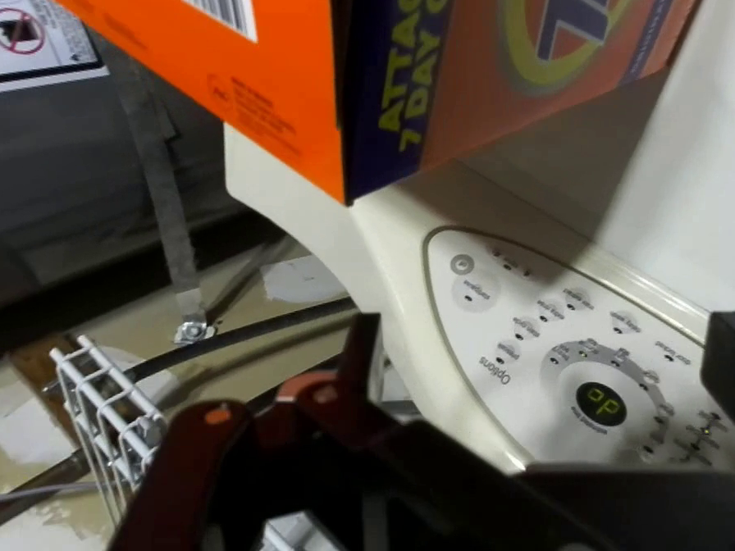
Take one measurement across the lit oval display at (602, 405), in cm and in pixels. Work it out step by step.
Physical size ≈ 3.3 cm
Edge pixels: (582, 385), (620, 423)
Apparent size = √((620 − 582)² + (423 − 385)²) = 54 px
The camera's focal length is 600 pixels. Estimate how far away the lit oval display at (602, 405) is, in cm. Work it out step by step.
Distance = focal length × physical size / apparent size = 600 × 3.3 / 54 = 36.7 cm
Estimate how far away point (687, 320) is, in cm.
42.0
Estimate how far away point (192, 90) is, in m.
0.226
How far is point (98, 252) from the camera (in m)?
0.774
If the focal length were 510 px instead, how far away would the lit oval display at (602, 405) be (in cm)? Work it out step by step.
Distance = focal length × physical size / apparent size = 510 × 3.3 / 54 = 31.2 cm
